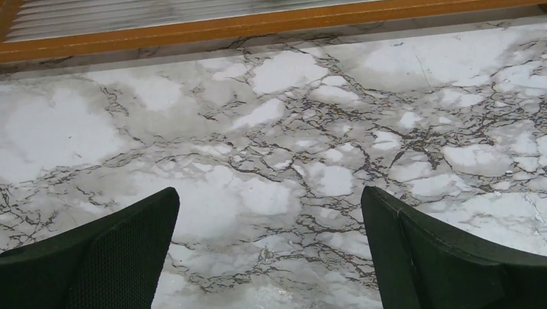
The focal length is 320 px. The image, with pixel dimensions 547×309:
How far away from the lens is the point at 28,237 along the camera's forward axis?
0.678 feet

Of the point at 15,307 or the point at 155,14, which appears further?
the point at 155,14

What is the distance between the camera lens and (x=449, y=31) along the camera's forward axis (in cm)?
24.8

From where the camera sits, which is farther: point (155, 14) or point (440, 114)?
point (155, 14)

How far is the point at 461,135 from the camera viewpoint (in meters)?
0.204

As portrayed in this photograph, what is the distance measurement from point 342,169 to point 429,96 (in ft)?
0.282

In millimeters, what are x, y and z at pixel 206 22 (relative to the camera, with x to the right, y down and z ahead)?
(-53, -105, 253)

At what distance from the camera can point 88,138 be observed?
0.784 feet

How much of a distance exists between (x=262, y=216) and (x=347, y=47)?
5.99 inches

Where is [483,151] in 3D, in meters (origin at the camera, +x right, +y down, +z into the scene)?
(0.134, -0.002, 0.197)

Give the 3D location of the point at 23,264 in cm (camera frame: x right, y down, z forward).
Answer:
(-4.9, 2.2, 6.3)

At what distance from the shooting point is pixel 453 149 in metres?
0.200

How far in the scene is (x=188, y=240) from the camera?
193 millimetres

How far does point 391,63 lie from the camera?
23.9 centimetres

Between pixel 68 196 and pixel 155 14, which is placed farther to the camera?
pixel 155 14

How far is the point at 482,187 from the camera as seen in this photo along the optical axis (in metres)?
0.186

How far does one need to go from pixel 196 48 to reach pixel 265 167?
132 mm

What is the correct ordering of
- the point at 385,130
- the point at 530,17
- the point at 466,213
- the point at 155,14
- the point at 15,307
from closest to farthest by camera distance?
1. the point at 15,307
2. the point at 466,213
3. the point at 385,130
4. the point at 530,17
5. the point at 155,14

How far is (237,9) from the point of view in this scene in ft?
0.929

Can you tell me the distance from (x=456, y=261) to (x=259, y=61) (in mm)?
217

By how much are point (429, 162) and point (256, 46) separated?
16.2cm

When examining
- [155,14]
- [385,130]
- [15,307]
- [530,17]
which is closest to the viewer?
[15,307]

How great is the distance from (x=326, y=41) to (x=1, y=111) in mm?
271
